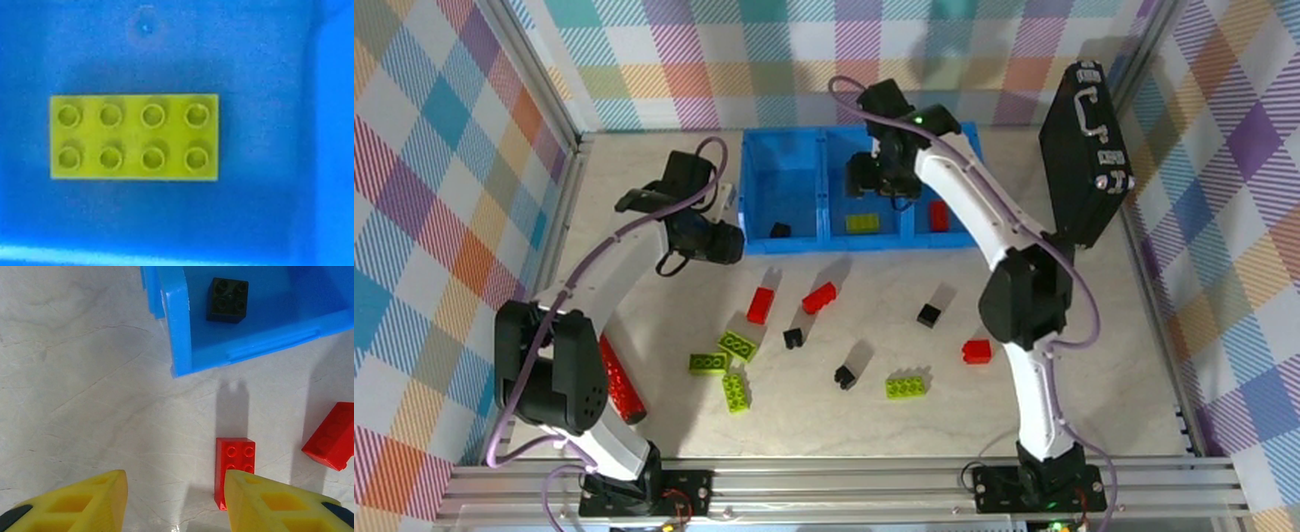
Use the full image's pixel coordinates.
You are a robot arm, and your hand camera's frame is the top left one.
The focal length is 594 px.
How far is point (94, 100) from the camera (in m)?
0.225
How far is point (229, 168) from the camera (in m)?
0.236
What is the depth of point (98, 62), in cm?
24.3
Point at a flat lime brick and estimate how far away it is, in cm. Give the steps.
Pixel: (135, 136)
Edges: (50, 137), (218, 137)
Apparent span = 218 − 50 = 168 px
Real span ≈ 6.3 cm
Distance = focal length × real span / apparent span = 594 × 6.3 / 168 = 22.3 cm
